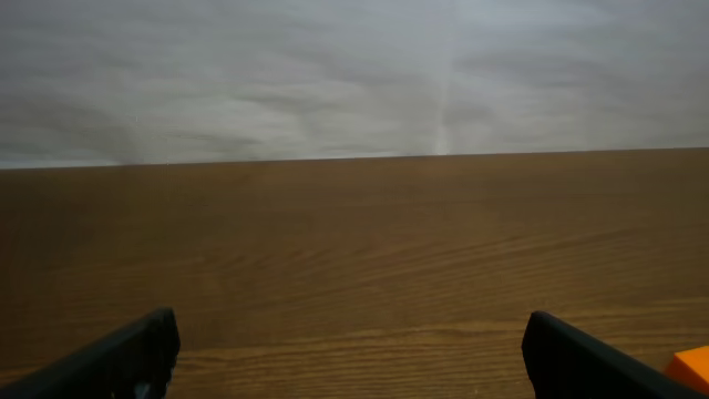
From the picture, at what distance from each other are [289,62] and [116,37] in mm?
246

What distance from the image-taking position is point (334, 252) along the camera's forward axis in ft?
1.348

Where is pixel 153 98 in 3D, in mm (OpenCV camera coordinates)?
(-302, -160, 559)

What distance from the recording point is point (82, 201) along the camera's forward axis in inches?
19.68

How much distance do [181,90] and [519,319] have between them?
0.554 meters

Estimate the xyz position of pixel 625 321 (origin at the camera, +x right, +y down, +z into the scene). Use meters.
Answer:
(0.255, 0.111, 0.325)

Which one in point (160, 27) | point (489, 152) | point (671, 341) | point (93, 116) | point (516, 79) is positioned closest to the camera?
point (671, 341)

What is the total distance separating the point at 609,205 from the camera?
0.521m

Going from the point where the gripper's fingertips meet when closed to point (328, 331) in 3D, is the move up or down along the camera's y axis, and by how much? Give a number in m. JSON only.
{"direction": "down", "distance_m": 0.078}

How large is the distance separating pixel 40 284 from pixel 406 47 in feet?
1.846

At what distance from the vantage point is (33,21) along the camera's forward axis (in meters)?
0.486

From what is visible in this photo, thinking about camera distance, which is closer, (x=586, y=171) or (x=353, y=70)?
(x=353, y=70)

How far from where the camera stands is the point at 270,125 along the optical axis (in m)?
0.608

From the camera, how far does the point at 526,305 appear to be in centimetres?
34.4

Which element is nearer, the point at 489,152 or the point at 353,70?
the point at 353,70

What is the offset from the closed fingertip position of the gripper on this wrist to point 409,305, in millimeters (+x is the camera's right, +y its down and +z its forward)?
(59, 64, 245)

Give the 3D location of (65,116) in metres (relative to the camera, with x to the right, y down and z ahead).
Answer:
(-0.437, -0.130, 0.554)

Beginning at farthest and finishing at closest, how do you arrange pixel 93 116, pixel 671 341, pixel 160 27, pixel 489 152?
1. pixel 489 152
2. pixel 93 116
3. pixel 160 27
4. pixel 671 341

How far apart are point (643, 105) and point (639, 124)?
0.129 feet

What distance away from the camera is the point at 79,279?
363 millimetres

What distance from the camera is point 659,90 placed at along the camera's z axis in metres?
0.671

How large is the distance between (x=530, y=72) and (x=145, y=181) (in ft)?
2.177

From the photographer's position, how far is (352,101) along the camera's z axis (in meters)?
0.606

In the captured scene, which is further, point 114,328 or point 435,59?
point 435,59

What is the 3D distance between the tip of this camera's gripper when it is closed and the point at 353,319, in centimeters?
24.0

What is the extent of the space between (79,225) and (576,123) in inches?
32.73

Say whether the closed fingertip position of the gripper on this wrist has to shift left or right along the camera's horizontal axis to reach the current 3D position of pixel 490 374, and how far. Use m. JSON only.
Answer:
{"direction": "right", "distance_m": 0.112}
